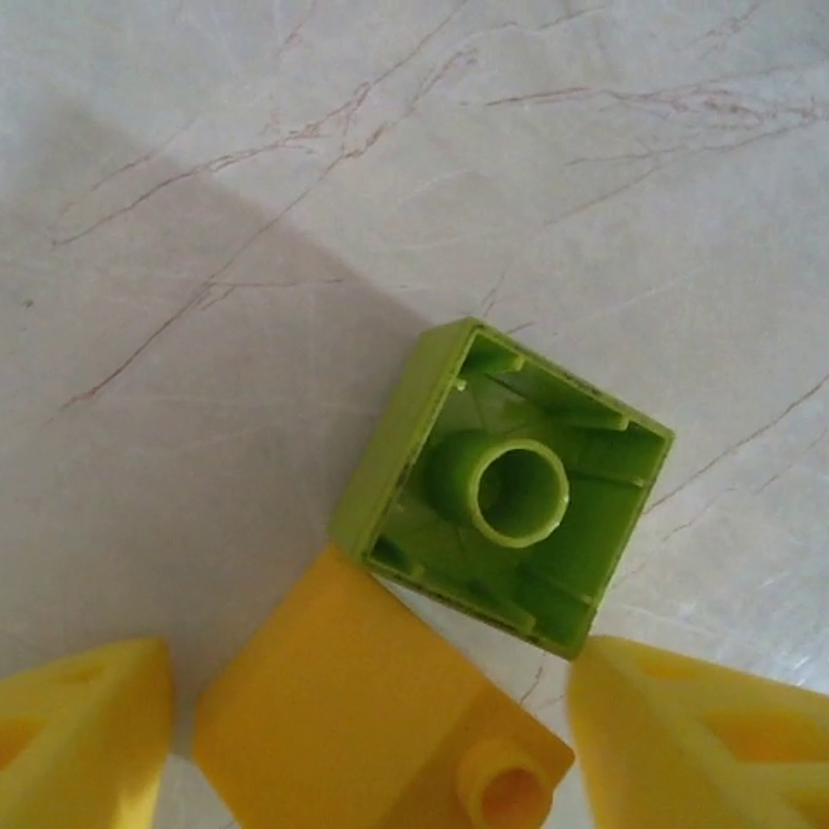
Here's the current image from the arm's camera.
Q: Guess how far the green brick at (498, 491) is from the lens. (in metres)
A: Approximately 0.095 m
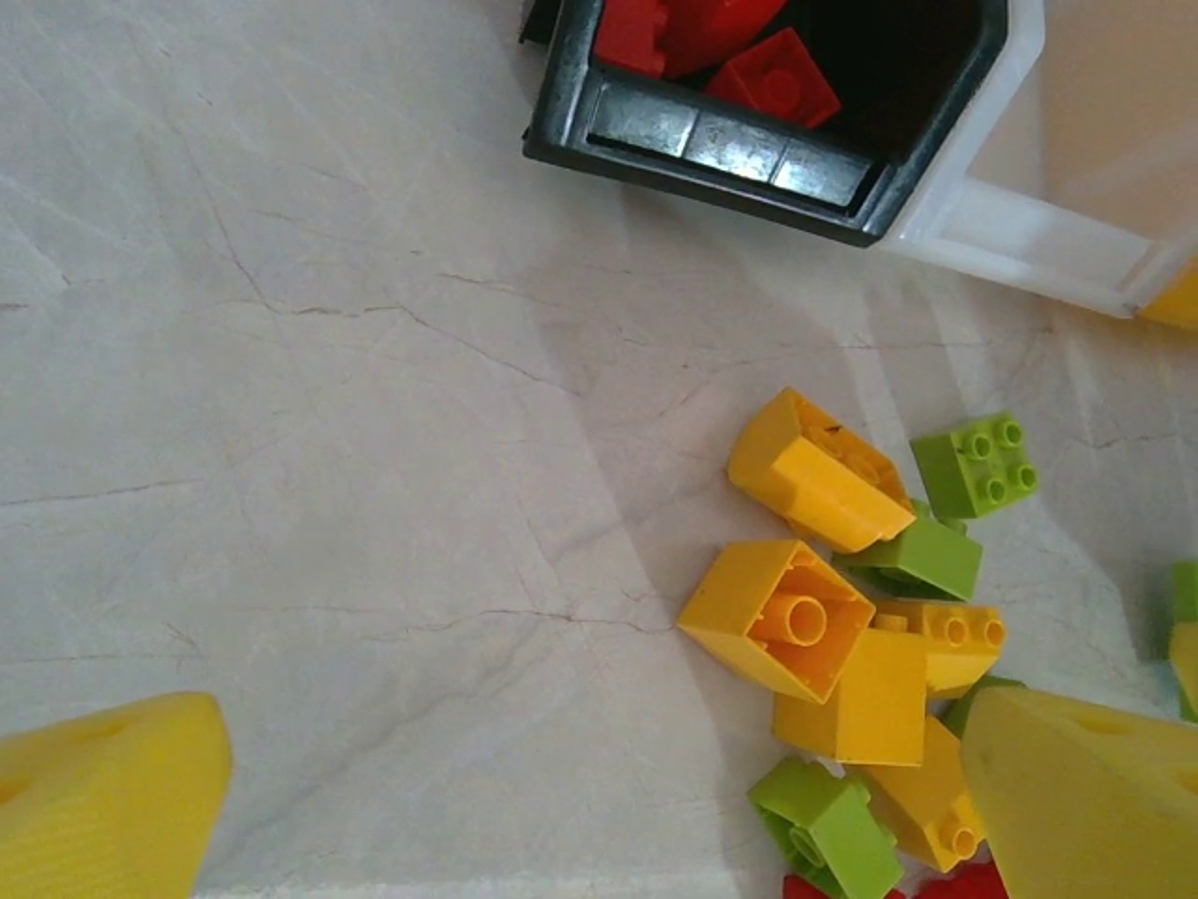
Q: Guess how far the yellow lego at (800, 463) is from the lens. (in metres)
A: Approximately 0.212 m
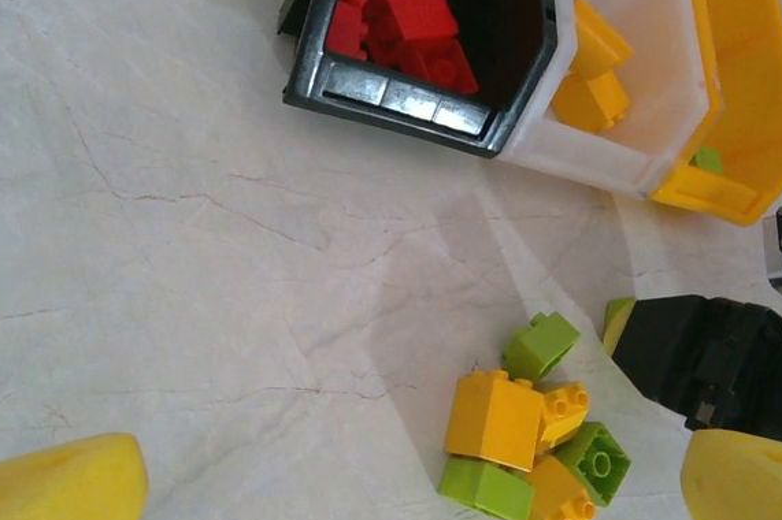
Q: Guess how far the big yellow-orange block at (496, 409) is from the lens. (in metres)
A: Approximately 0.254 m
